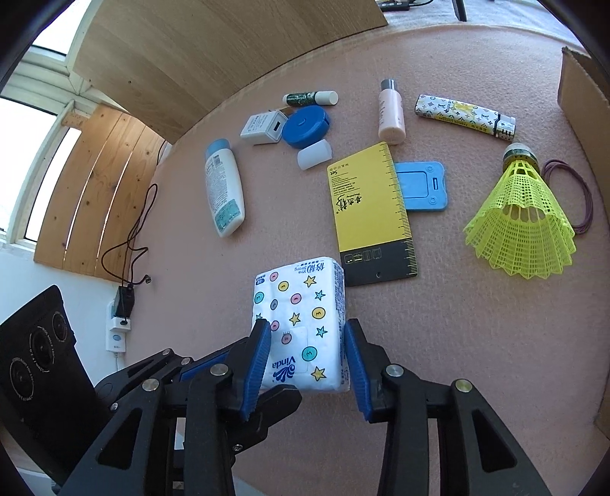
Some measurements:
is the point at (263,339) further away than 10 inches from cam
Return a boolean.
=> False
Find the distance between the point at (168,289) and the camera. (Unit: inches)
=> 11.9 inches
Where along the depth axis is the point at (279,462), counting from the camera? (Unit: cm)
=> 15.2 centimetres
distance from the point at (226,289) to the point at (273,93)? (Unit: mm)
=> 274 millimetres
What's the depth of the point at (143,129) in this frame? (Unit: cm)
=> 46.6 centimetres
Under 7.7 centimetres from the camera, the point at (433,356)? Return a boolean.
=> False
